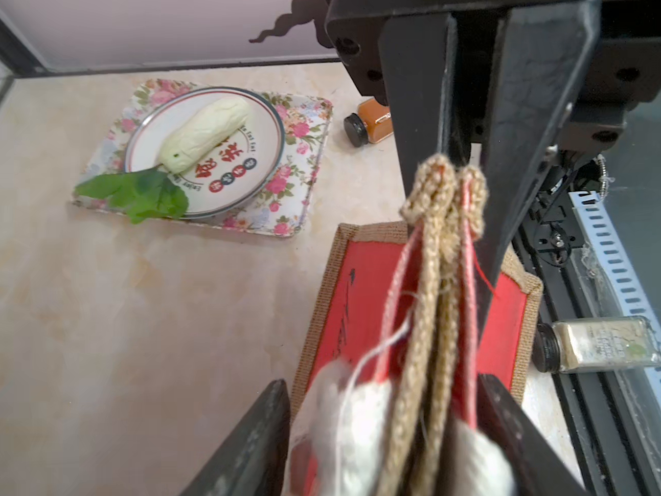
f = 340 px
Horizontal move in the image needed to bring the orange spice jar at (368, 127) to the plate at (228, 176): left.
The horizontal direction the vegetable at (222, 116) must move in the image to reach the orange spice jar at (368, 127) is right.
